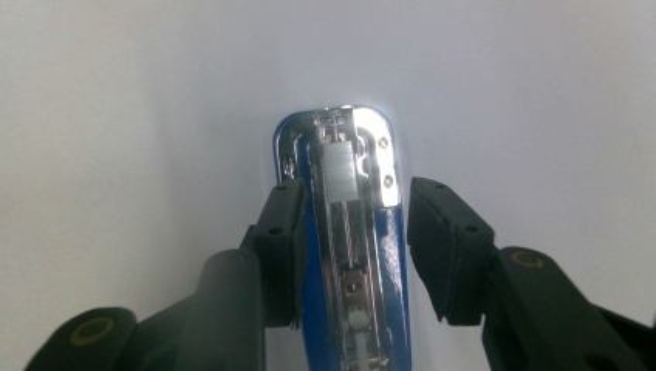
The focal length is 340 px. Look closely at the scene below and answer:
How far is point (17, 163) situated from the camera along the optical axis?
0.163 metres

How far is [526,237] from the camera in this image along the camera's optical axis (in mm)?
165

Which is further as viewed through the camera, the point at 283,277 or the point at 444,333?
the point at 444,333

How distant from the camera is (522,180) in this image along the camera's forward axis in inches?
6.51

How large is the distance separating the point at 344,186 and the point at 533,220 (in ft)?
0.335

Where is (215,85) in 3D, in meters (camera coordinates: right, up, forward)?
(-0.055, 0.050, 0.165)

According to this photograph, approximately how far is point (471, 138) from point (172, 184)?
14.9 centimetres

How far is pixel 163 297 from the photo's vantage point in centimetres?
16.3

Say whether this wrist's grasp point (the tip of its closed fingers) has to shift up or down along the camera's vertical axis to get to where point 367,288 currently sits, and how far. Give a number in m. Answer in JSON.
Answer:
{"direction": "down", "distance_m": 0.033}

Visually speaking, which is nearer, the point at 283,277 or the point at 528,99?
the point at 283,277

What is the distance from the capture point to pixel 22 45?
0.164 metres

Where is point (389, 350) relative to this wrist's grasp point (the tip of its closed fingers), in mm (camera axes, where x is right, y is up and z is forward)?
(18, -62, 31)

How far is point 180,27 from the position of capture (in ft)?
0.542

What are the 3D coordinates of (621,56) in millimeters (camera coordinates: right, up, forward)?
(147, 65, 167)

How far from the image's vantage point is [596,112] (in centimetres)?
16.6

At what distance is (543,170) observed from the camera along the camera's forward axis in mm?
165

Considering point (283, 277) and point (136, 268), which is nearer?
point (283, 277)

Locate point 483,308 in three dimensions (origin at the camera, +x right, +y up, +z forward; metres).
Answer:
(0.035, -0.027, 0.075)

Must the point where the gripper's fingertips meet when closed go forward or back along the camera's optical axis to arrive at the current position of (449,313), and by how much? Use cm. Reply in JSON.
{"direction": "back", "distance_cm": 3.5}

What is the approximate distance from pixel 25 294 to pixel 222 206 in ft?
0.344

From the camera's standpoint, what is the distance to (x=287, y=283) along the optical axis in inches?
3.07

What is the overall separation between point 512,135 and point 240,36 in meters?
0.144

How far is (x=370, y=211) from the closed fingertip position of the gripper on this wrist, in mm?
29

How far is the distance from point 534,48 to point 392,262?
5.05 inches

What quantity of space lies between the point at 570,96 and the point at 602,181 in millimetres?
45
